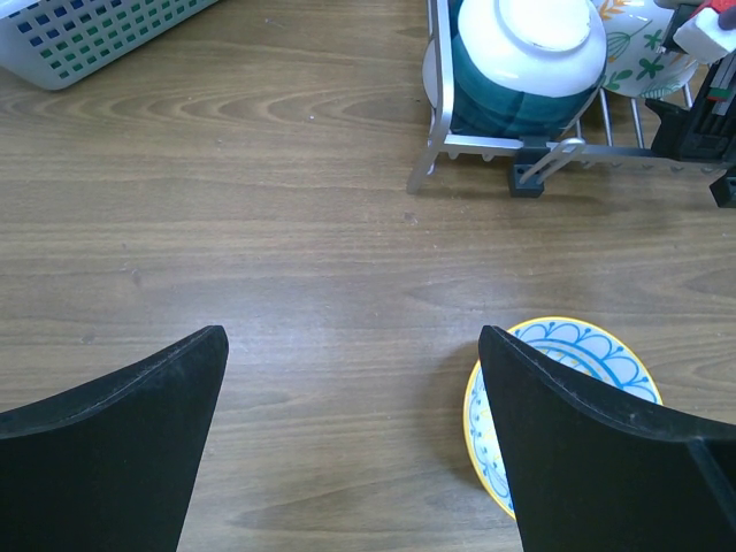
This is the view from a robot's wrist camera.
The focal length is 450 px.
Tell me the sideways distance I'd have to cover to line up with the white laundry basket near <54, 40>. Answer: Roughly 18.8 centimeters to the left for the white laundry basket near <54, 40>.
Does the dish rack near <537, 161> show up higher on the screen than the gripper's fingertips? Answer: Yes.
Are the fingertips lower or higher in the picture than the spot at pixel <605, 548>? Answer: In the picture, the fingertips appear higher than the spot at pixel <605, 548>.
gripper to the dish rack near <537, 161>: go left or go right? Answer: Right, as far as I can tell.
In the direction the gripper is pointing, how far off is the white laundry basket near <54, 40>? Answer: About 20.8 centimeters along the axis.
